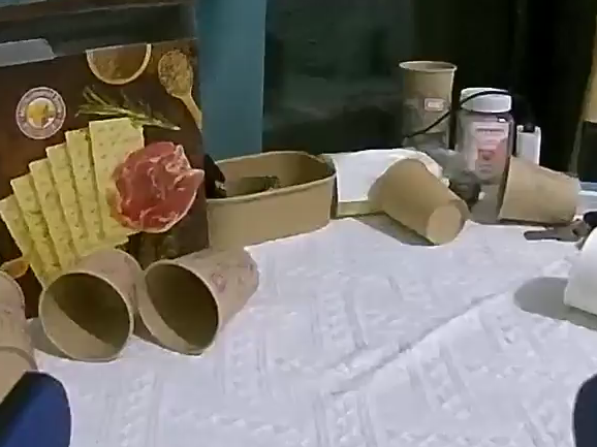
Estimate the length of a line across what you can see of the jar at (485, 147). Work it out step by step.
Physical size ≈ 12.4 cm
Edges: (485, 88), (485, 186)
Size in the image = 186 - 88 = 98 px
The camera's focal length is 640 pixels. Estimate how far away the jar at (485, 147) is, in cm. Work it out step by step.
Distance = focal length · physical size / size in the image = 640 · 12.4 / 98 = 81.0 cm
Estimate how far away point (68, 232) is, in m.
0.50
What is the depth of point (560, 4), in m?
1.17
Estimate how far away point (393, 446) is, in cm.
36.8
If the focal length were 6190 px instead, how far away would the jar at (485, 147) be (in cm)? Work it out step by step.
Distance = focal length · physical size / size in the image = 6190 · 12.4 / 98 = 783.2 cm
